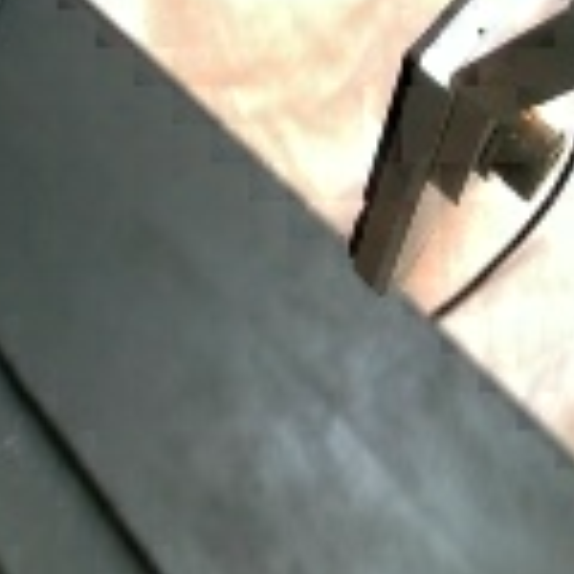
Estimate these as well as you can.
Given the point at (231, 150) and the point at (174, 361), the farther one from the lens is the point at (231, 150).
Given the point at (145, 40) and the point at (428, 346), the farther one from the lens is the point at (145, 40).
Given the point at (518, 370) and the point at (236, 404), the farther one from the lens is the point at (518, 370).
distance from the point at (231, 150) to the point at (236, 404) is roughly 15.1 cm
Measured from the camera, the point at (74, 318) is 44.8 cm away.
